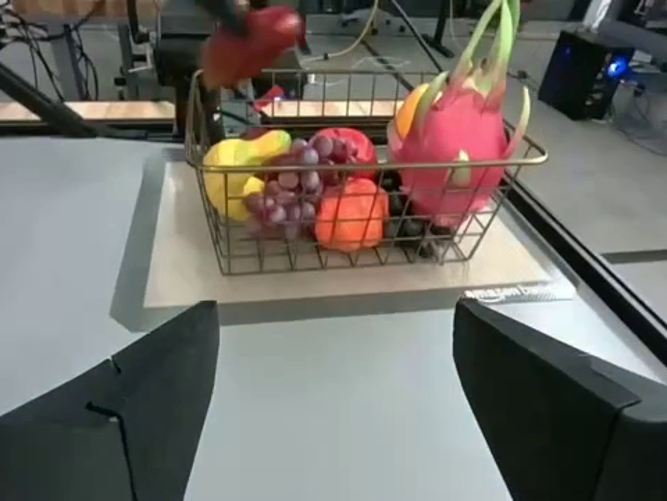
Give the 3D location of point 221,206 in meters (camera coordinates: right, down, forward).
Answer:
(-0.085, -0.033, 0.335)

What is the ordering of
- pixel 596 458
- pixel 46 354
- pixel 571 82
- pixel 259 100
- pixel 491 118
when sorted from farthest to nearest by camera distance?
1. pixel 571 82
2. pixel 259 100
3. pixel 491 118
4. pixel 46 354
5. pixel 596 458

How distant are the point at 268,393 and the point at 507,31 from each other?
307mm

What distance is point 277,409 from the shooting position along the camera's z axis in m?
0.30

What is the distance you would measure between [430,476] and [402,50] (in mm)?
4128

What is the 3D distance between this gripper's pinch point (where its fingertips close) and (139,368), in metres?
0.05

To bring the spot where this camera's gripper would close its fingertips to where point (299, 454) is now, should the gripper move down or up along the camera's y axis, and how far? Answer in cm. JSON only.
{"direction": "down", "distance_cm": 10.8}

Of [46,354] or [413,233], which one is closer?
[46,354]

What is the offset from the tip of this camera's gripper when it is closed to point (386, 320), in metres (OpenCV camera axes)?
(0.039, 0.039, 0.260)

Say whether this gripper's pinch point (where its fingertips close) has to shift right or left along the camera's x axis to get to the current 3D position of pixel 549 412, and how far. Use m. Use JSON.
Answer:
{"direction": "right", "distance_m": 0.031}

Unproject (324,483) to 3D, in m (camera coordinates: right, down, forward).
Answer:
(-0.006, 0.137, 0.266)

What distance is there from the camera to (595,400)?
0.07m

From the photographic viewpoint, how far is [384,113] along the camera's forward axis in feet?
2.22

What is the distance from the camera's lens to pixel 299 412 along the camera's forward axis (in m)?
0.30

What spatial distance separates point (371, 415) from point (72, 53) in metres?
1.52

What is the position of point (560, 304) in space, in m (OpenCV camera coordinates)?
(0.198, 0.047, 0.407)

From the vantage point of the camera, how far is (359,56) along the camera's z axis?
12.139ft

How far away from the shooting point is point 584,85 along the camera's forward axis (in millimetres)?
2937

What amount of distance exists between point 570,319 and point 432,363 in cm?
13.8

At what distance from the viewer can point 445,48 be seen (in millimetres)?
4007

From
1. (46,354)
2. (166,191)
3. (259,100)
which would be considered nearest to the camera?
(46,354)

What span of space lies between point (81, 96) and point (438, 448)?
5.227 ft

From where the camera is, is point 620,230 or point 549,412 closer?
point 549,412

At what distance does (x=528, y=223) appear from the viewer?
0.50 metres

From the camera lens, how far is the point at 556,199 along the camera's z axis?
217.1 centimetres

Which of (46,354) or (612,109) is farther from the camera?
(612,109)

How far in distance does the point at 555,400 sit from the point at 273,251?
360 millimetres
